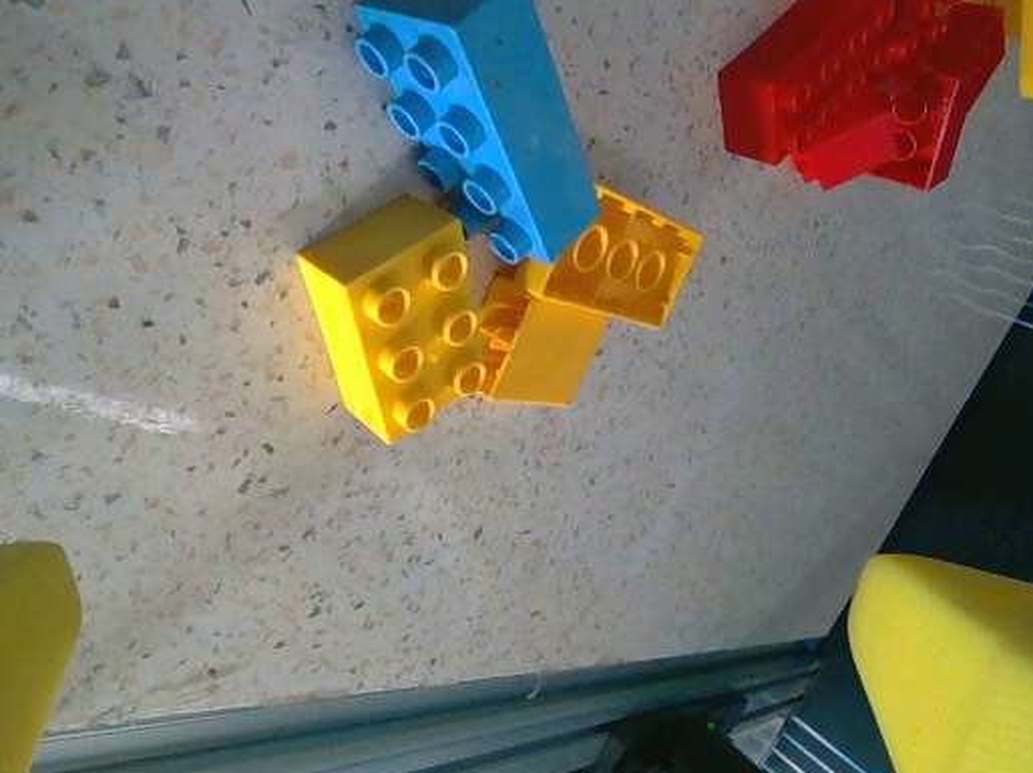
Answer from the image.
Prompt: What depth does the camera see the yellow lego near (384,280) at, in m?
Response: 0.165 m.

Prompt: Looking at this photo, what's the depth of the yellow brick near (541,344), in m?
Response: 0.216 m.

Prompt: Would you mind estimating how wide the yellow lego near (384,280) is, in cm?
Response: 3.5 cm.

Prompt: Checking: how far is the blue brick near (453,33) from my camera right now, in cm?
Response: 13.6 cm.

